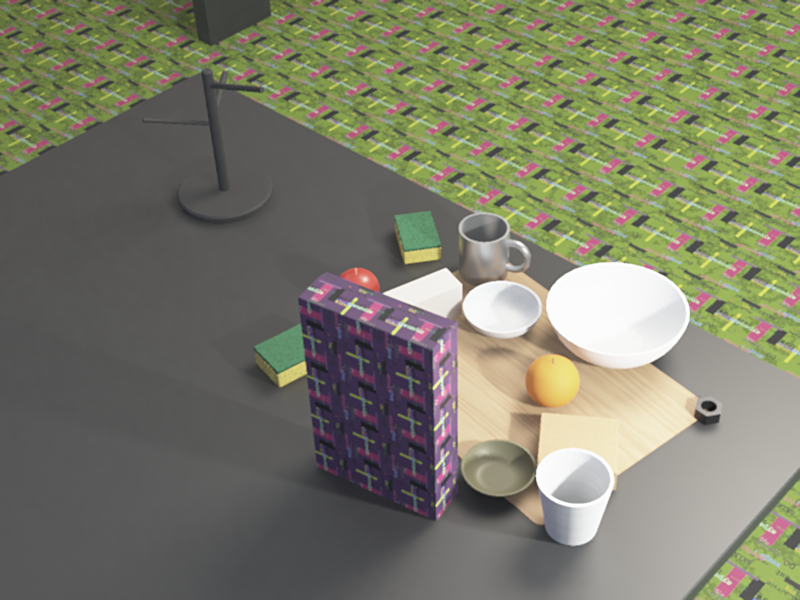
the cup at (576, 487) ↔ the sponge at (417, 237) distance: 53 centimetres
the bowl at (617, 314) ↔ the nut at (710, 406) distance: 20 centimetres
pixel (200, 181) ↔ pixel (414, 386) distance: 79 centimetres
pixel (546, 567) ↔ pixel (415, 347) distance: 32 centimetres
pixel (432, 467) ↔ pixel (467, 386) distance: 25 centimetres
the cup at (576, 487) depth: 148 centimetres
